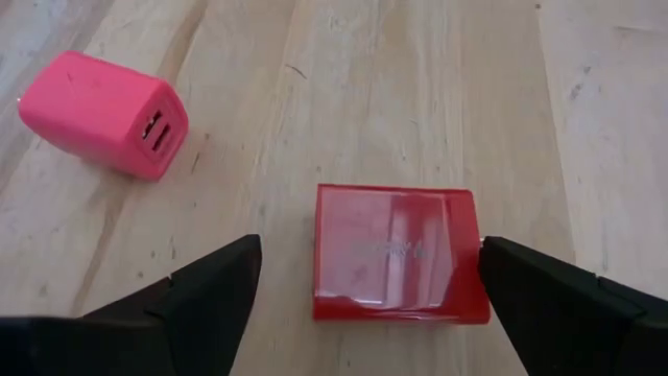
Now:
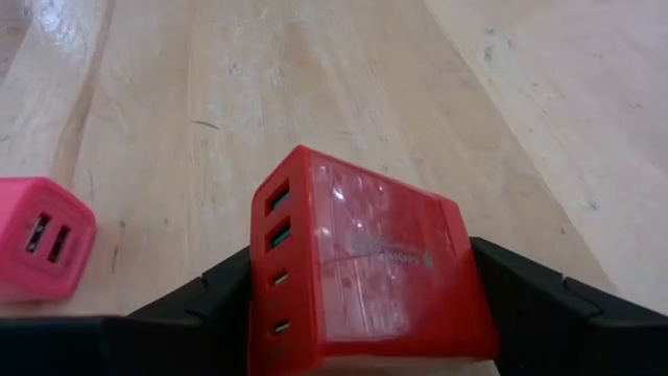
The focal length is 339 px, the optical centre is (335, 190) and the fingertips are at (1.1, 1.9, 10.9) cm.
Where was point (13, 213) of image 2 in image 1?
[143, 106]
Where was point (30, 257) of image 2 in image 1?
[142, 142]
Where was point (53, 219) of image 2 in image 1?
[162, 117]
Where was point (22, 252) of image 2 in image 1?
[139, 137]
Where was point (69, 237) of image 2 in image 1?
[168, 134]
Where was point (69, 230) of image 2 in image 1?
[169, 128]
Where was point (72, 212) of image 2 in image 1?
[175, 115]
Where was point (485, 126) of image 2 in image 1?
[540, 162]
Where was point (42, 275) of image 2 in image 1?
[145, 158]
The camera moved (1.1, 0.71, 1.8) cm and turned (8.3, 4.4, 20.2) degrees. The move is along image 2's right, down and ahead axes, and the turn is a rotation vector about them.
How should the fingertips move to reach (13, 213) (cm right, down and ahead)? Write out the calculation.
Same point in image 1: (143, 106)
Lens distortion: small
Corrected for the turn = (143, 106) rotated by (-8.3, -4.4, -20.2) degrees = (100, 231)
Shift in x = 100 - 13 = 87 px
Pixels from centre = 100 - 335 = -235 px
Depth = (focal length * move right - pixels from centre * move ahead) / shift = (339 * 1.1 - (-235) * 1.8) / 87 = (372.9 - (-423)) / 87 = 795.9 / 87 = 9.1 cm
Right of the camera = (x - centre x) * depth / focal length = (13 - 335) * 9.1 / 339 = -8.6 cm
Down from the camera = (y - centre y) * depth / focal length = (213 - 190) * 9.1 / 339 = 0.6 cm
From the fingertips = (right, down, depth) - fingertips = (-8.6, 0.6, 9.1) - (1.1, 1.9, 10.9) = (-9.7, -1.3, -1.8) cm
Is that point where the fingertips would close? no
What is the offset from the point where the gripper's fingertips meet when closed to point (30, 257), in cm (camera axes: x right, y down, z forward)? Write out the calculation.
Same point in image 1: (142, 142)
Lens distortion: small
Corrected for the turn = (142, 142) rotated by (-8.3, -4.4, -20.2) degrees = (109, 267)
Shift in x = 109 - 30 = 79 px
Pixels from centre = 109 - 335 = -226 px
Depth = (focal length * move right - pixels from centre * move ahead) / shift = (339 * 1.1 - (-226) * 1.8) / 79 = (372.9 - (-406.8)) / 79 = 779.7 / 79 = 9.9 cm
Right of the camera = (x - centre x) * depth / focal length = (30 - 335) * 9.9 / 339 = -8.9 cm
Down from the camera = (y - centre y) * depth / focal length = (257 - 190) * 9.9 / 339 = 2.0 cm
From the fingertips = (right, down, depth) - fingertips = (-8.9, 2.0, 9.9) - (1.1, 1.9, 10.9) = (-10.0, 0.1, -1.0) cm
Is that point where the fingertips would close? no
